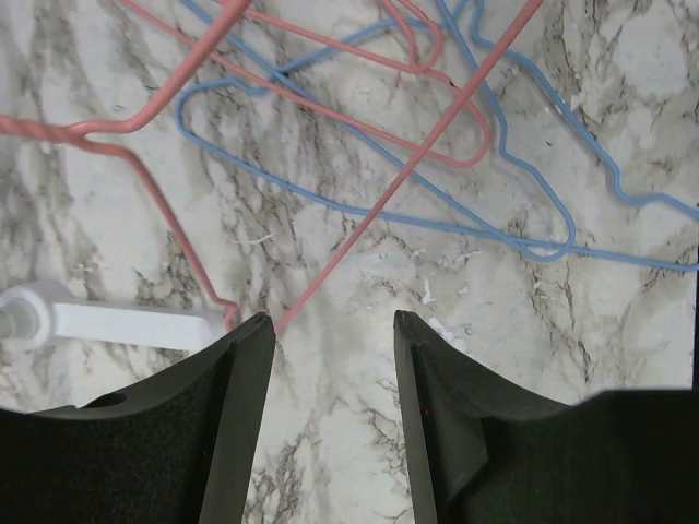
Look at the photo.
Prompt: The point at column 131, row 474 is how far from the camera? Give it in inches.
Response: ~2.2 in

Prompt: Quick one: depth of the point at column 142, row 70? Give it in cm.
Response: ~33.4 cm

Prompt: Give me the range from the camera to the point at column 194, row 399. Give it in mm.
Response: ~77 mm

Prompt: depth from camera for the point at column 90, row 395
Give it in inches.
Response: ~15.4 in

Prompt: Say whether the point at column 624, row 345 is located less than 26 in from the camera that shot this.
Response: yes

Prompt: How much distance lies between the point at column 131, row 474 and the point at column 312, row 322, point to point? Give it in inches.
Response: ~11.1 in

